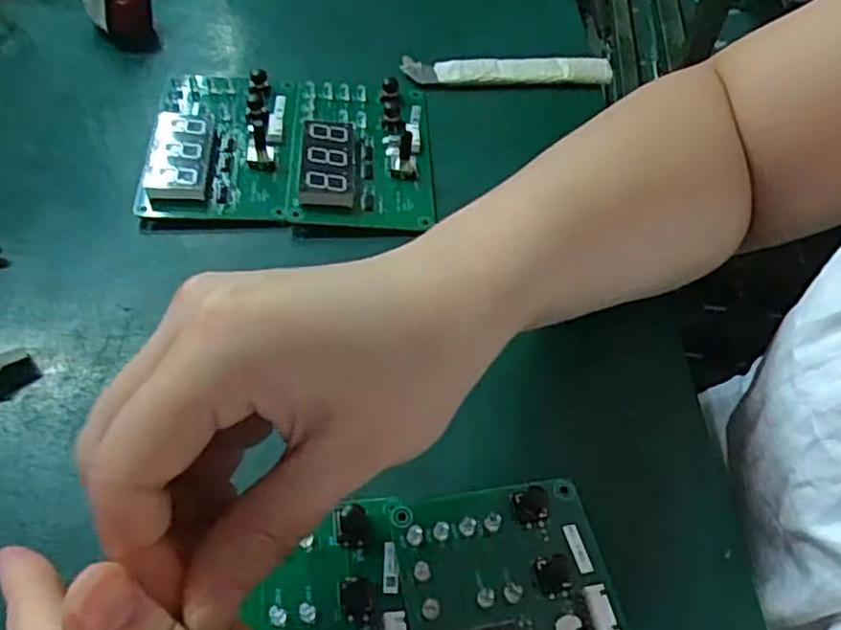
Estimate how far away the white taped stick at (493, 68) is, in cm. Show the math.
Endpoints: (401, 70), (612, 72)
True size ~ 13.6 cm
Size in the image = sqrt((612 - 401)**2 + (72 - 70)**2) = 211 px
Focal length ~ 690 px
Depth = focal length * true size / size in the image = 690 * 13.6 / 211 = 44.5 cm
